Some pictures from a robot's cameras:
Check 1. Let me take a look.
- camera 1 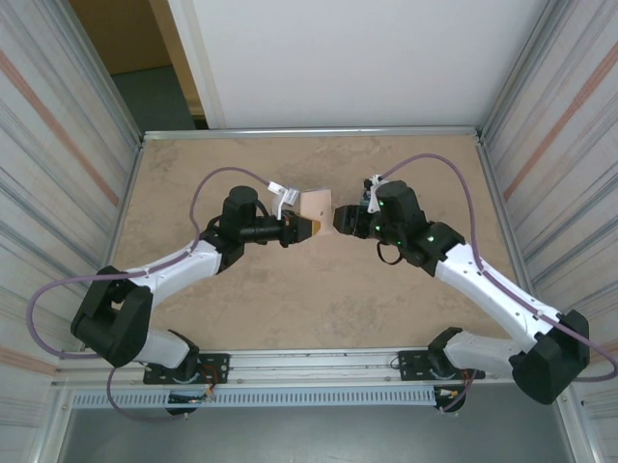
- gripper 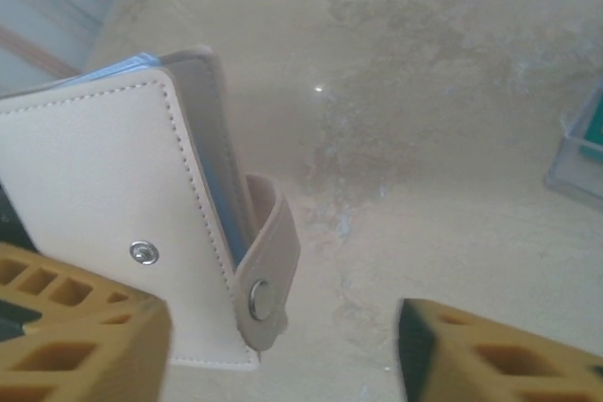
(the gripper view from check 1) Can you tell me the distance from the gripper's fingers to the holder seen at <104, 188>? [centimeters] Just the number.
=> 6.3
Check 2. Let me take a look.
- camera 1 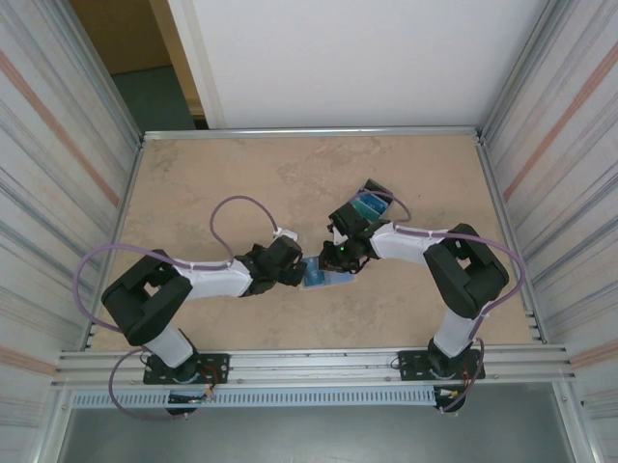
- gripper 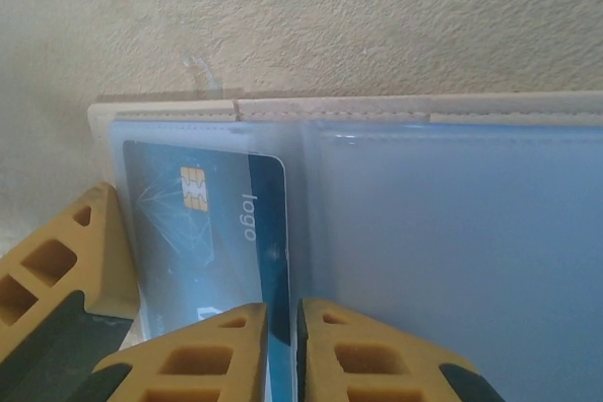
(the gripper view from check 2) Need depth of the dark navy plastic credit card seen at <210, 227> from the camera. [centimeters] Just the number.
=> 10.7
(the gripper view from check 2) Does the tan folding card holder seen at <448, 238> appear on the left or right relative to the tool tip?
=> right
